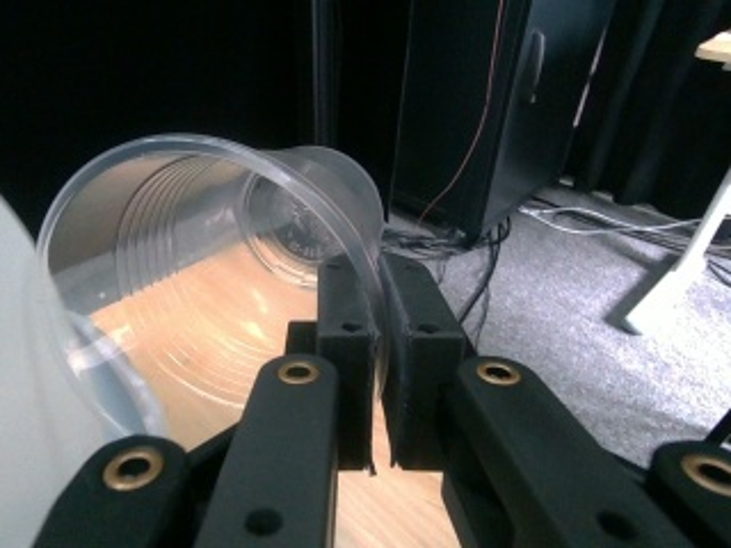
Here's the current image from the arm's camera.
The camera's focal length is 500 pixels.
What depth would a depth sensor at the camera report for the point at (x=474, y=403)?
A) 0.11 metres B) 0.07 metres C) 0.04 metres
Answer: B) 0.07 metres
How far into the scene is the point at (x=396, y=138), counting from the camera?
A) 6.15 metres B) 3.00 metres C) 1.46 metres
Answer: C) 1.46 metres
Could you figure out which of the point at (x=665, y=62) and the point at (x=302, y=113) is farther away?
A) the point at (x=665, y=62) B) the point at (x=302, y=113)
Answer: A) the point at (x=665, y=62)
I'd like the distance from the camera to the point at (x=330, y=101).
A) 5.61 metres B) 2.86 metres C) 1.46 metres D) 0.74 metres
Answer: C) 1.46 metres
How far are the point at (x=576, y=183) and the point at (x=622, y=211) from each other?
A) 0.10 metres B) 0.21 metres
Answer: B) 0.21 metres
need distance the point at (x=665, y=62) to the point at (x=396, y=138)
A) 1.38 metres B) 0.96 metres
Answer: B) 0.96 metres
